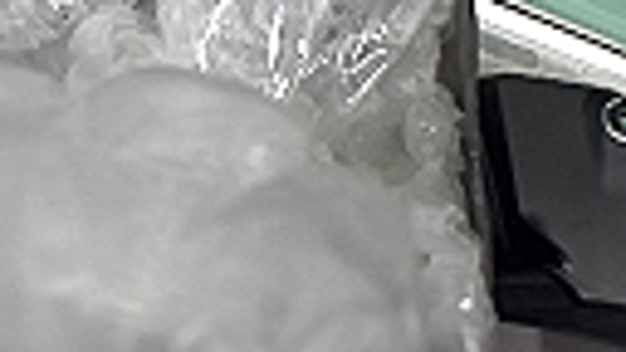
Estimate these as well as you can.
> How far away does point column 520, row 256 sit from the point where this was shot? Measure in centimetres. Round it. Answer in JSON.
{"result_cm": 51}
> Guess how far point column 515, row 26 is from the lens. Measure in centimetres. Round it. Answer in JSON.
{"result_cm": 87}
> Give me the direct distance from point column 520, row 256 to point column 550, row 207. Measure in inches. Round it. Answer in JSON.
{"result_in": 3}
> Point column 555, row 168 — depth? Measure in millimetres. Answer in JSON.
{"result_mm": 550}
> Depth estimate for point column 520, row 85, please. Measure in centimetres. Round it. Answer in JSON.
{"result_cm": 57}
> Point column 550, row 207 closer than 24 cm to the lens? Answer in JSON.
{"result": false}
